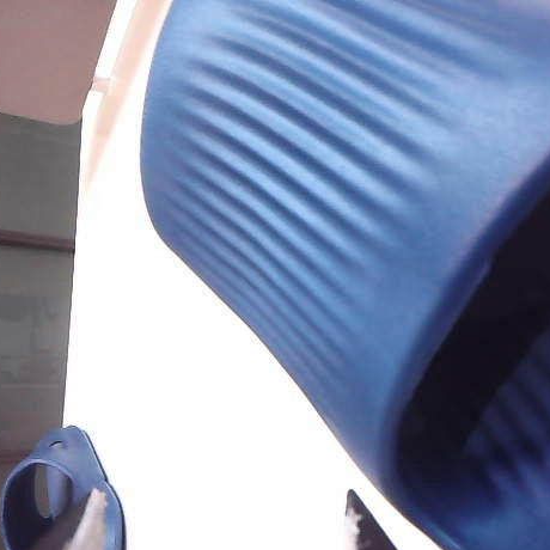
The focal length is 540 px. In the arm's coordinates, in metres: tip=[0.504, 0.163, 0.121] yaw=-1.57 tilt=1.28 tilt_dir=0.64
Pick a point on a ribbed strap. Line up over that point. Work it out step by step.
Ribbed strap: at (389, 239)
Where the gripper would land: (381, 497)
Error right in the picture ≈ 0.033 m
Error up in the picture ≈ 0.039 m
Picture right, in the arm's axes = (cos(yaw), sin(yaw)) = (cos(-1.57), sin(-1.57)) = (0.001, -1.000)
Picture up, in the arm's axes = (-sin(yaw), cos(yaw)) = (1.000, 0.001)
Move = error right × picture right + error up × picture up = 0.033 × (0.001, -1.000) + 0.039 × (1.000, 0.001) = (0.039, -0.033) m
Goal = tip + move = (0.504, 0.163) + (0.039, -0.033) = (0.543, 0.130) m
Distance to move = √(0.039² + (-0.033)²) = 0.051 m
Lined up before moving (within 0.02 m)? 0.051 ≥ 0.02, so no
